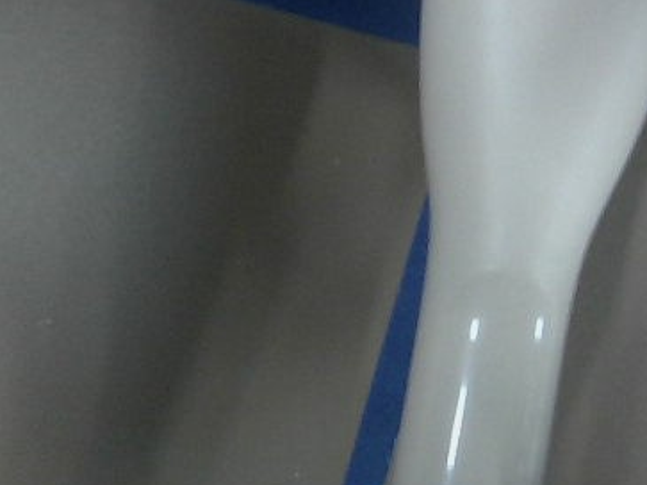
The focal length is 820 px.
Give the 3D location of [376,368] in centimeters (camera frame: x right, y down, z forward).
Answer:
(1.3, 3.0, 19.3)

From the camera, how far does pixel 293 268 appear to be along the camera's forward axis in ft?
0.616

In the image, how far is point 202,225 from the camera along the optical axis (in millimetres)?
187

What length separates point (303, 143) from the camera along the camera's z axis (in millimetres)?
179

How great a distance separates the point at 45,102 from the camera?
0.183 m

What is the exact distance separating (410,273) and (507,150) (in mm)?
61

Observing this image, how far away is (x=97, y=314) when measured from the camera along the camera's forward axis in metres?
0.197

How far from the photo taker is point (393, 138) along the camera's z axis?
0.578ft

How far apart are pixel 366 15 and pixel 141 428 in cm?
11.2

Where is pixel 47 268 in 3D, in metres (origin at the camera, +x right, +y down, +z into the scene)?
(-0.063, 0.006, 0.195)

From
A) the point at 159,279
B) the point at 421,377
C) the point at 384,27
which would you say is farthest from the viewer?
the point at 159,279

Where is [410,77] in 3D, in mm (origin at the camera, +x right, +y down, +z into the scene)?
(18, -35, 172)

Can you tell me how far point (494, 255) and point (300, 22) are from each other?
0.223ft

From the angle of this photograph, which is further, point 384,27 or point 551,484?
point 551,484

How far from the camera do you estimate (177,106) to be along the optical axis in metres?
0.180

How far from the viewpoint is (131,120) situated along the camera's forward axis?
182 millimetres

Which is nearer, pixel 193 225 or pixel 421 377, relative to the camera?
pixel 421 377

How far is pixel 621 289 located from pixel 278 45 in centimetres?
9.2

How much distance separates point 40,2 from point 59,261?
2.25 inches

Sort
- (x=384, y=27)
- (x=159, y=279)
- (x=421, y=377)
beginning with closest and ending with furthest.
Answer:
(x=421, y=377) < (x=384, y=27) < (x=159, y=279)

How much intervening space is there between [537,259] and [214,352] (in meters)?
0.090

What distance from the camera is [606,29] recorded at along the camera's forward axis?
124mm
